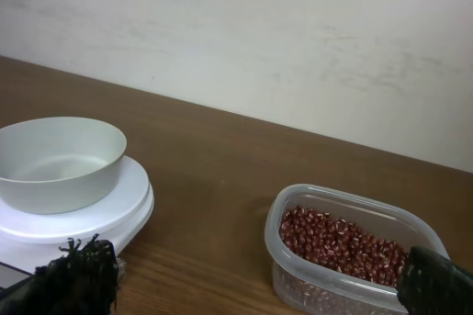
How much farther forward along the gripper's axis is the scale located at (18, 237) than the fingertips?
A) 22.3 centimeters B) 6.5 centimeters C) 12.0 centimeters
C) 12.0 centimeters

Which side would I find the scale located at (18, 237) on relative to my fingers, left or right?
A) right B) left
B) left

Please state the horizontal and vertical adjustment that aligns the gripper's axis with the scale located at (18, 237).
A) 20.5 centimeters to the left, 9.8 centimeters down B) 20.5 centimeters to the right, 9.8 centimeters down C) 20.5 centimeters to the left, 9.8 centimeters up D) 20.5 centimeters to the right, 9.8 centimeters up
A) 20.5 centimeters to the left, 9.8 centimeters down

